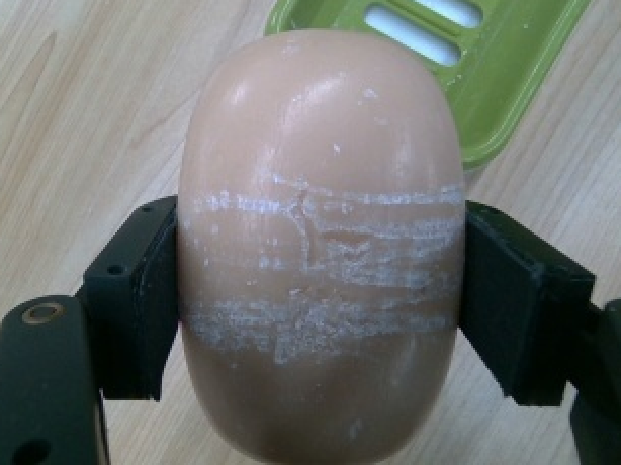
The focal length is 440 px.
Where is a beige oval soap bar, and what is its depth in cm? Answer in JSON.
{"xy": [320, 207], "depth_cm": 7.2}
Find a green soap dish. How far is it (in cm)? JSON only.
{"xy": [484, 27], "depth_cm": 17.1}
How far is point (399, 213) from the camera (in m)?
0.073
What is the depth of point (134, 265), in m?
0.069
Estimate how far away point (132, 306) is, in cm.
6.8
